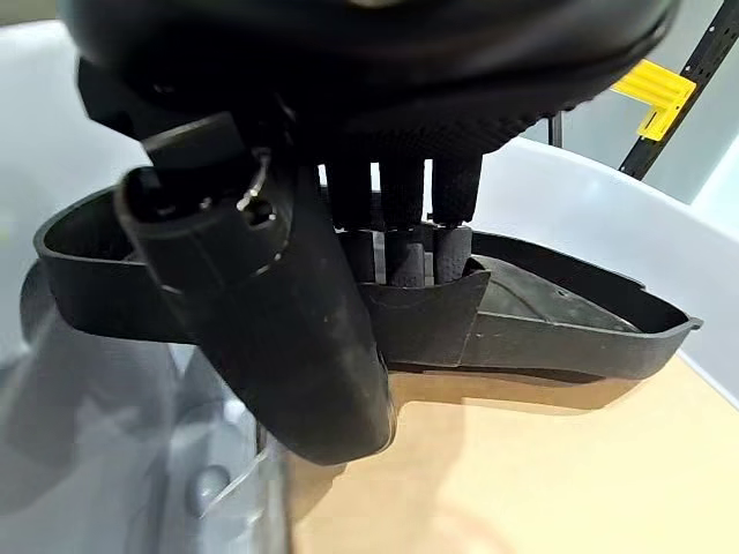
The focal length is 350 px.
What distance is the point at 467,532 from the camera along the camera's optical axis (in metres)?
0.098

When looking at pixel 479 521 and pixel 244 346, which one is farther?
pixel 479 521

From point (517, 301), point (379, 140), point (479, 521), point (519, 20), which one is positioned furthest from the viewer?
point (517, 301)

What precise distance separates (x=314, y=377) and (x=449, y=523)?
2.66 inches

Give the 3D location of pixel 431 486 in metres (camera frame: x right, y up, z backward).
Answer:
(0.019, -0.061, -0.105)

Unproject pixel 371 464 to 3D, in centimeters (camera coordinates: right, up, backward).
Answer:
(0.1, -5.5, -10.7)

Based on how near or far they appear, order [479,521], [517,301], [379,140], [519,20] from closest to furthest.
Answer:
[519,20], [379,140], [479,521], [517,301]

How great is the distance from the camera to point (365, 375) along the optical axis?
0.075 metres

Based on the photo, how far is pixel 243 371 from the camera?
6.5cm

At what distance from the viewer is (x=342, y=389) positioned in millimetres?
72

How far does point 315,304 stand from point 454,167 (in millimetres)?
60

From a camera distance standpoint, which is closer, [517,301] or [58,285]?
[58,285]

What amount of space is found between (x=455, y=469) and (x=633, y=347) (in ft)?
0.249

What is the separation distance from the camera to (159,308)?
0.367ft

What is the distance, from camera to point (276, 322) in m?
0.060

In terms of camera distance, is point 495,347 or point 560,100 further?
point 495,347

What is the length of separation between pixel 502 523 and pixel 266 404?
82 millimetres

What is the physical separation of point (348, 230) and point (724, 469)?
0.570ft

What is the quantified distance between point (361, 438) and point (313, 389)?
2.1 cm

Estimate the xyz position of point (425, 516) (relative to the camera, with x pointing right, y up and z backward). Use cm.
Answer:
(1.6, -6.6, -9.9)

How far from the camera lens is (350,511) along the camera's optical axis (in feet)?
0.311

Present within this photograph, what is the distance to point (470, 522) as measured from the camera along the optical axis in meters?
0.101

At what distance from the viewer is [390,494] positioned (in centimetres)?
10.1
